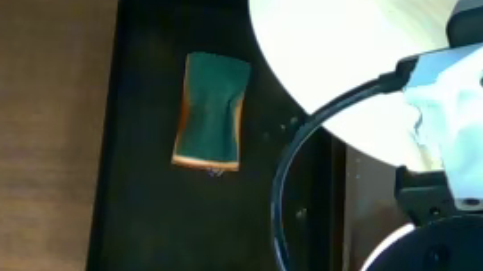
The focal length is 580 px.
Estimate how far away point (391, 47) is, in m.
0.339
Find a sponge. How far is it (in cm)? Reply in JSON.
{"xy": [205, 148], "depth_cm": 48.2}
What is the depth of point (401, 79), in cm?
20.2
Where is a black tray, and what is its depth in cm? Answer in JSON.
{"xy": [182, 261], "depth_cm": 47.6}
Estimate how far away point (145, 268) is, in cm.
47.1
